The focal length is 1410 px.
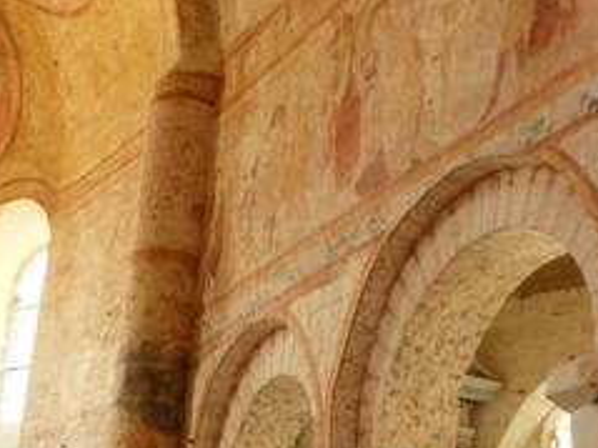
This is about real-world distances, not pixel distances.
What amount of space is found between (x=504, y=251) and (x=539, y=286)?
212 inches

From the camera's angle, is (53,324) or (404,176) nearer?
(404,176)

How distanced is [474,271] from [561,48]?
1.73m

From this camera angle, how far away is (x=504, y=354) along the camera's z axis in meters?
14.9

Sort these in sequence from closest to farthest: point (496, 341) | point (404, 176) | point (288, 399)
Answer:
point (404, 176) → point (288, 399) → point (496, 341)

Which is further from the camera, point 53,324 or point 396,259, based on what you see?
point 53,324

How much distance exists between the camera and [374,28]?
11.1 metres

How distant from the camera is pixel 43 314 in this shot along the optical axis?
53.3 feet

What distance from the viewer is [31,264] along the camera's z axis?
17.8 m

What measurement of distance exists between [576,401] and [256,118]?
19.2 feet

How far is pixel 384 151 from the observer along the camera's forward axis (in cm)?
1040

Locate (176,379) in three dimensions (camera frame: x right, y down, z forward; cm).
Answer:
(-113, 143, 1294)

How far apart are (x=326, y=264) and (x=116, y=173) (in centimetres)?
530

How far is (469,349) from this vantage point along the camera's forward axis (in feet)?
33.4

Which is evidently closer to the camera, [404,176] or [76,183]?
[404,176]

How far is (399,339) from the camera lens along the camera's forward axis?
32.7ft

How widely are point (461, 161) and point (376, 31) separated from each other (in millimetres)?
2077

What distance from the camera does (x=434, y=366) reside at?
395 inches

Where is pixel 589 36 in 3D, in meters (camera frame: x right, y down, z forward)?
(1.68, -1.10, 8.42)

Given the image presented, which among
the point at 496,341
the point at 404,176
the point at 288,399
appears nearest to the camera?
the point at 404,176

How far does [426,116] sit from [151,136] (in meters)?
4.60

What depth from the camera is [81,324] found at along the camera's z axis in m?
15.2

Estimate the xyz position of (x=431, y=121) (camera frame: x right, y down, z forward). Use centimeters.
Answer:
(91, -71, 984)
